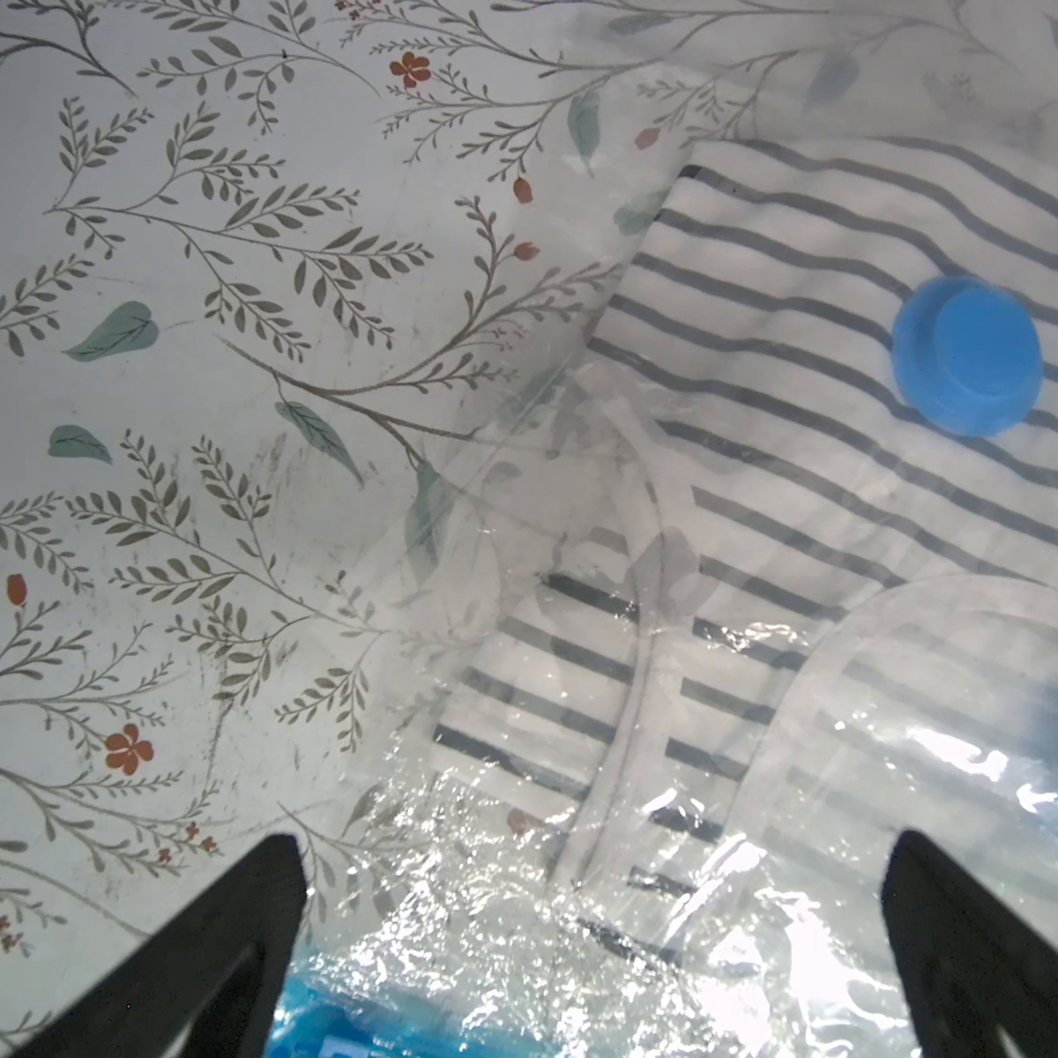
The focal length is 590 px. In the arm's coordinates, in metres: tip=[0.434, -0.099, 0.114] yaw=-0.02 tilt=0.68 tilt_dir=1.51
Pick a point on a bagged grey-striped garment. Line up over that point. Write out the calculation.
Bagged grey-striped garment: pixel (844, 440)
Going straight down, the gripper lands at: (582, 764)
Error right in the picture ≈ 0.091 m
Error up in the picture ≈ 0.101 m
Picture right, in the arm's axes = (cos(yaw), sin(yaw)) = (cos(-0.02), sin(-0.02)) = (1.000, -0.020)
Picture up, in the arm's axes = (-sin(yaw), cos(yaw)) = (0.020, 1.000)
Move = error right × picture right + error up × picture up = 0.091 × (1.000, -0.020) + 0.101 × (0.020, 1.000) = (0.093, 0.099) m
Goal = tip + move = (0.434, -0.099) + (0.093, 0.099) = (0.527, 0.000) m
Distance to move = √(0.093² + 0.099²) = 0.136 m
Lined up already (within 0.02 m)? 0.136 ≥ 0.02, so no
